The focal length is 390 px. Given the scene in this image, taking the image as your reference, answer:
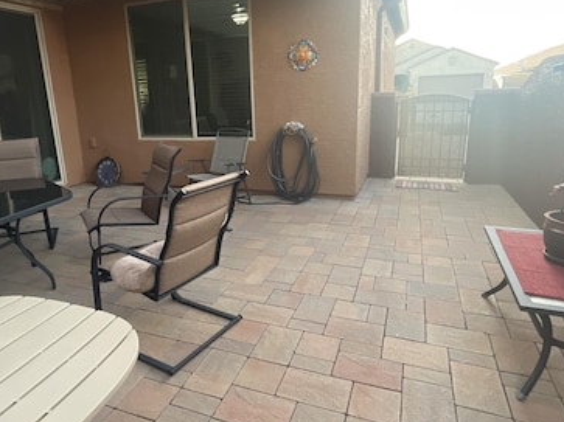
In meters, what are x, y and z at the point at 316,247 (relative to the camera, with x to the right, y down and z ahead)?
(0.27, 0.30, 3.41)

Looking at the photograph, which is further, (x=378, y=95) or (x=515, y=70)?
(x=515, y=70)

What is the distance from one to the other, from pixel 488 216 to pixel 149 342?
3639mm

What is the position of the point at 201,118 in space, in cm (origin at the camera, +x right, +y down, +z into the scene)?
(-115, -130, 533)

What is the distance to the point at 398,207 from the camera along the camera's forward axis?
181 inches

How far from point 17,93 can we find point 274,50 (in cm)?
355

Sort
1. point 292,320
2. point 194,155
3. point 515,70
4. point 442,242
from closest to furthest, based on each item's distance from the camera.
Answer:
point 292,320 → point 442,242 → point 194,155 → point 515,70

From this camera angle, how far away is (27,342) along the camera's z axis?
41.7 inches

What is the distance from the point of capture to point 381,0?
6.56 metres

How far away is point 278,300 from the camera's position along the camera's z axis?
253 cm

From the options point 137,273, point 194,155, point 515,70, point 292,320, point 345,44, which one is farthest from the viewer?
point 515,70

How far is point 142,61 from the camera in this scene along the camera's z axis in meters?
5.43

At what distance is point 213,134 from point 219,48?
112 centimetres

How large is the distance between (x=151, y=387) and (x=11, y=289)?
5.15 ft

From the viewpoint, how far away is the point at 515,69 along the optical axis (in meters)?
11.3

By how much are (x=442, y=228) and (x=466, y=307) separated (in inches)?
59.0

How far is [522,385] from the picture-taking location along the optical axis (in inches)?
73.1

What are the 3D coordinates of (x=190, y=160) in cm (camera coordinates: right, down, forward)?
(-131, -72, 537)

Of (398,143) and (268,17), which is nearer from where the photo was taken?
(268,17)

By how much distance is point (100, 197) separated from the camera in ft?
16.6

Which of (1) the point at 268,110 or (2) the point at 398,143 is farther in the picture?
(2) the point at 398,143

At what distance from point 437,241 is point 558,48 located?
787cm

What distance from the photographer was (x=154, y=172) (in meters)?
3.07
